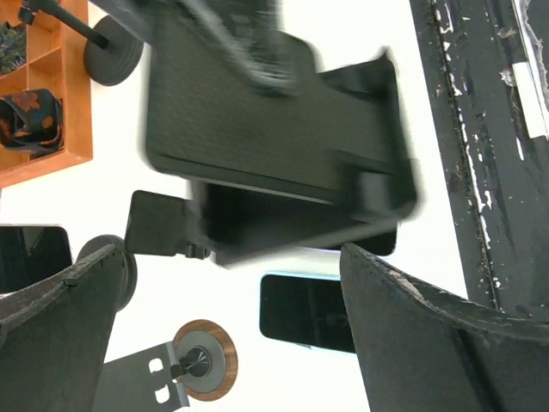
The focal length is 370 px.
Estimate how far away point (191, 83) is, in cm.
11.2
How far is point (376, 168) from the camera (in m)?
0.144
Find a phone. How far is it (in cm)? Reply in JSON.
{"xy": [304, 319], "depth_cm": 38.4}
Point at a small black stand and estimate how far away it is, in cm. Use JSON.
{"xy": [114, 46], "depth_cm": 55.8}
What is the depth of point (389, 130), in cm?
15.6
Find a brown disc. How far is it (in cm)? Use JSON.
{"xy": [207, 326], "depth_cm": 44.4}
